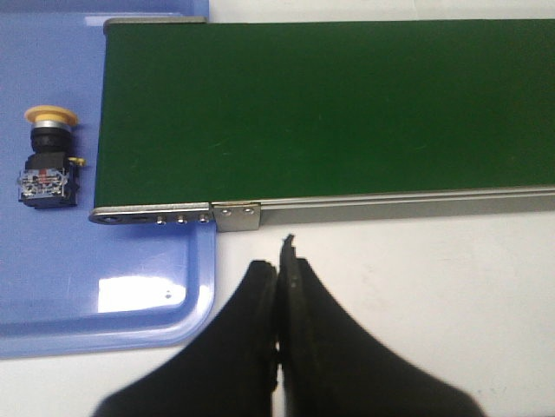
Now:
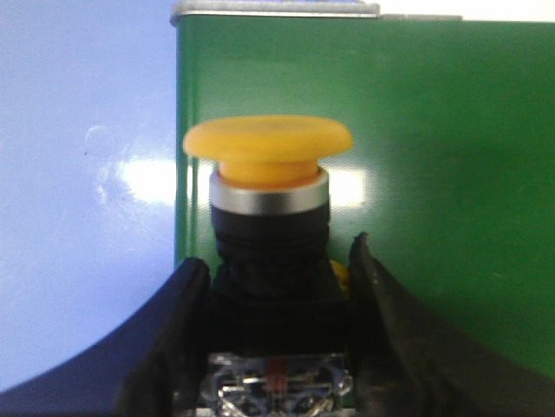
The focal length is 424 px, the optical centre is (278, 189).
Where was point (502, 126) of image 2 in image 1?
[272, 63]
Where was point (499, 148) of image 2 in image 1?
[271, 73]
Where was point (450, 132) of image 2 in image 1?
[246, 66]
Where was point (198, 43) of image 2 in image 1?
[114, 32]
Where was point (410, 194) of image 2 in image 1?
[227, 95]
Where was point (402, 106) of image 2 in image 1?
[220, 56]
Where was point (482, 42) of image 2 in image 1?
[258, 28]
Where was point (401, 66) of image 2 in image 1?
[218, 39]
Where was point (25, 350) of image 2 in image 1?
out of view
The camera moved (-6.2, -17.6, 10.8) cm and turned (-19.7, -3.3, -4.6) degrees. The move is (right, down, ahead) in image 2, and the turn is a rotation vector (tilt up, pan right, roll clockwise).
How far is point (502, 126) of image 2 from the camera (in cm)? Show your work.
Match in image 1: (272, 63)
Lens distortion: small
Without the rotation = (272, 63) rotated by (19.7, 3.3, 4.6) degrees = (317, -121)
Parallax in y = -121 - 126 = -247 px
Pixels from centre = -121 - 189 = -310 px
Depth = (focal length * move down - pixels from centre * move ahead) / parallax = (424 * (-17.6) - (-310) * 10.8) / (-247) = (-7462.4 - (-3348)) / (-247) = -4114.4 / (-247) = 16.7 cm
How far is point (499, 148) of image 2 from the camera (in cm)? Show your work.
Match in image 1: (271, 73)
Lens distortion: small
Without the rotation = (271, 73) rotated by (19.7, 3.3, 4.6) degrees = (314, -107)
Parallax in y = -107 - 148 = -255 px
Pixels from centre = -107 - 189 = -296 px
Depth = (focal length * move down - pixels from centre * move ahead) / parallax = (424 * (-17.6) - (-296) * 10.8) / (-255) = (-7462.4 - (-3196.8)) / (-255) = -4265.6 / (-255) = 16.7 cm
